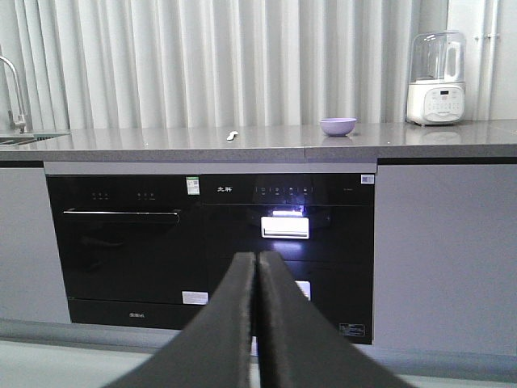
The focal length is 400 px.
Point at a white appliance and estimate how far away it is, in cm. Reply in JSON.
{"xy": [437, 81], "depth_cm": 160.9}
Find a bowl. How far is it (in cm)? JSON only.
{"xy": [336, 125], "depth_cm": 143.2}
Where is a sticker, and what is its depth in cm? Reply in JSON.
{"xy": [191, 297], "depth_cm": 151.5}
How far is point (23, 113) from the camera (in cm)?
202.4
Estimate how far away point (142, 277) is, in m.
1.526
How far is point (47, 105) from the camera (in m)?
2.126
